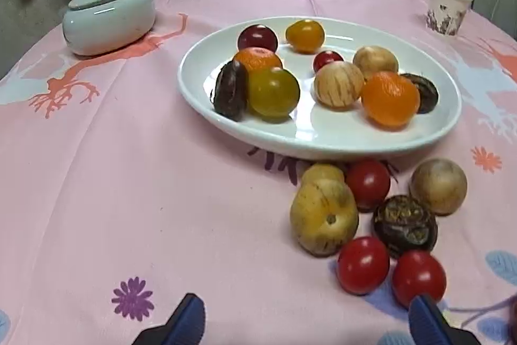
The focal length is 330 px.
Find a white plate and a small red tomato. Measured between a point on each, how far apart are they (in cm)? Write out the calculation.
White plate: pixel (316, 132), depth ≈ 24.5 cm
Small red tomato: pixel (363, 259), depth ≈ 16.4 cm
Gap in the image plane ≈ 8.7 cm
Depth gap = 24.5 − 16.4 = 8.1 cm
Total distance = √(gap in the image plane² + depth gap²) = √(8.7² + 8.1²) = 11.9 cm
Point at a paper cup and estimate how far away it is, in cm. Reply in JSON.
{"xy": [449, 2], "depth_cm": 38.6}
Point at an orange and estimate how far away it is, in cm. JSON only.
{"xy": [390, 96], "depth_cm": 23.2}
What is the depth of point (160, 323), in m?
0.152
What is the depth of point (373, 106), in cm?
23.9
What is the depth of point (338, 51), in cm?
34.1
